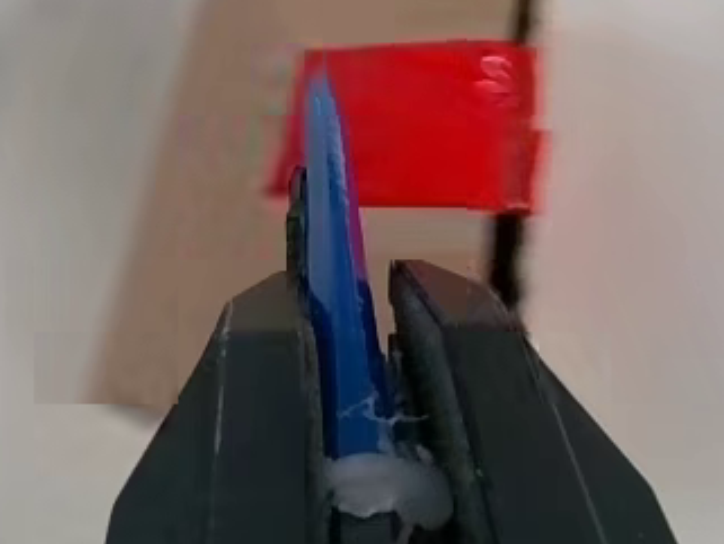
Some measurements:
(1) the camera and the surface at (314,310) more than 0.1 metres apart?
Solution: No.
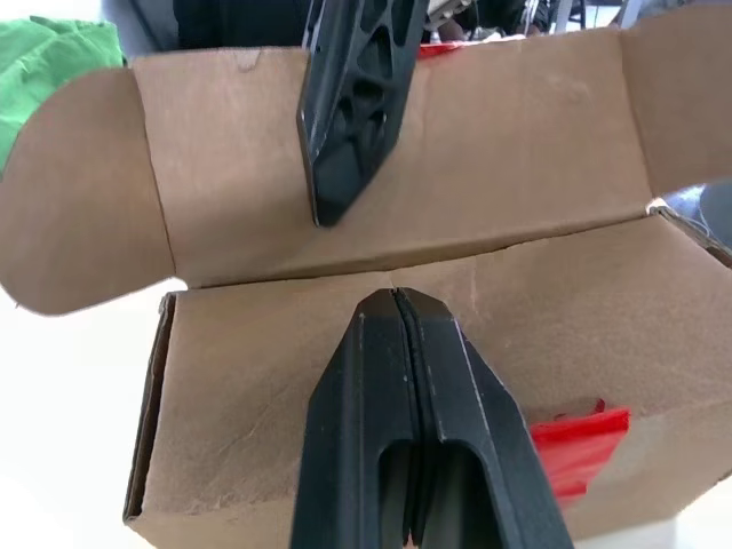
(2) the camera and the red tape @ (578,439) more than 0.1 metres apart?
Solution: No.
